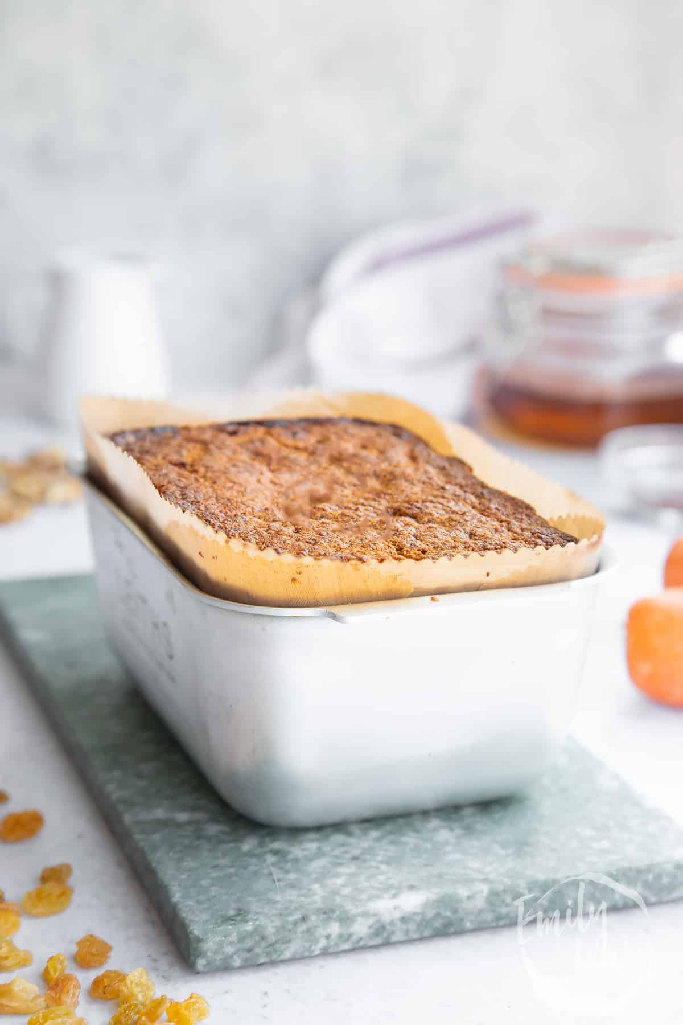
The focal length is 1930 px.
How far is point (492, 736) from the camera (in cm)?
63.0
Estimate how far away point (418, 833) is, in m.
0.646
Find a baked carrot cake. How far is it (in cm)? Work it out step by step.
Location: (335, 491)
Opposite edges: (114, 442), (572, 536)
Apparent size = √((572 - 114)² + (536 - 442)²) = 468 px
Physical size ≈ 16.7 cm
Depth = focal length · physical size / apparent size = 1930 · 16.7 / 468 = 68.9 cm
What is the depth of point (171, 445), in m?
0.726
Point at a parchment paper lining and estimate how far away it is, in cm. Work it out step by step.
Location: (331, 575)
Opposite edges: (89, 468), (597, 546)
Apparent size = √((597 - 89)² + (546 - 468)²) = 514 px
Physical size ≈ 16.8 cm
Depth = focal length · physical size / apparent size = 1930 · 16.8 / 514 = 63.1 cm
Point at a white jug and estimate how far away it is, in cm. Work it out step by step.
Location: (102, 334)
Opposite edges: (73, 430), (112, 256)
Apparent size = √((112 - 73)² + (430 - 256)²) = 178 px
Physical size ≈ 10.5 cm
Depth = focal length · physical size / apparent size = 1930 · 10.5 / 178 = 113.8 cm
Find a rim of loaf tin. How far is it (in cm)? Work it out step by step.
Location: (356, 608)
Opposite edges: (86, 489), (611, 571)
Apparent size = √((611 - 86)² + (571 - 489)²) = 531 px
Physical size ≈ 16.5 cm
Depth = focal length · physical size / apparent size = 1930 · 16.5 / 531 = 60.0 cm
